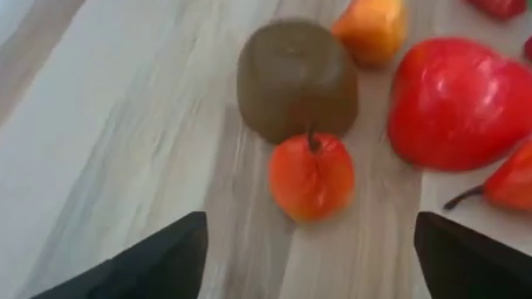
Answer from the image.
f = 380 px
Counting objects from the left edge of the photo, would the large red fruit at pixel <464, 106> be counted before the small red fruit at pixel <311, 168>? no
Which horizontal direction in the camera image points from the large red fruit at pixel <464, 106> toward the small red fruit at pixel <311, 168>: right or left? left
